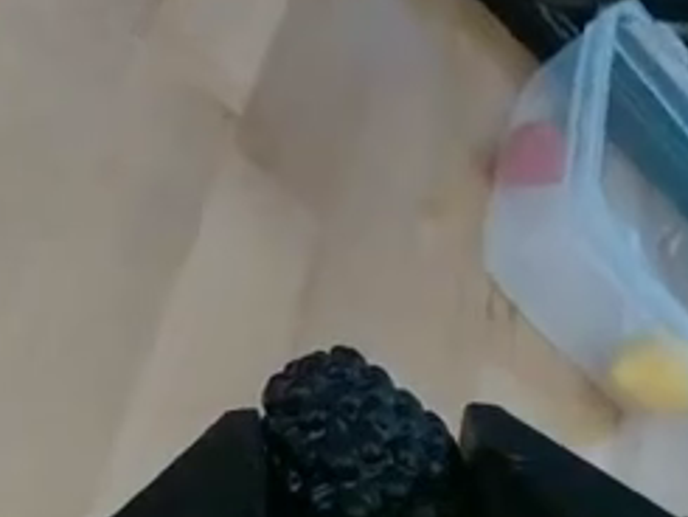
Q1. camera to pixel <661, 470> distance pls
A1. approx. 46.2cm

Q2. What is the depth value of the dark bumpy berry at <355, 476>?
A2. approx. 9.3cm

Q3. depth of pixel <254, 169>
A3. approx. 32.7cm

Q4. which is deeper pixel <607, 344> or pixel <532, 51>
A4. pixel <532, 51>

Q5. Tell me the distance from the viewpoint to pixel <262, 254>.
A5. approx. 31.6cm

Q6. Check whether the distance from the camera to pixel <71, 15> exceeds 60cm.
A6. no

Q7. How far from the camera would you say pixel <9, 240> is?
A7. approx. 24.5cm

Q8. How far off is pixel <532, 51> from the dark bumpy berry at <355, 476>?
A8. approx. 46.2cm

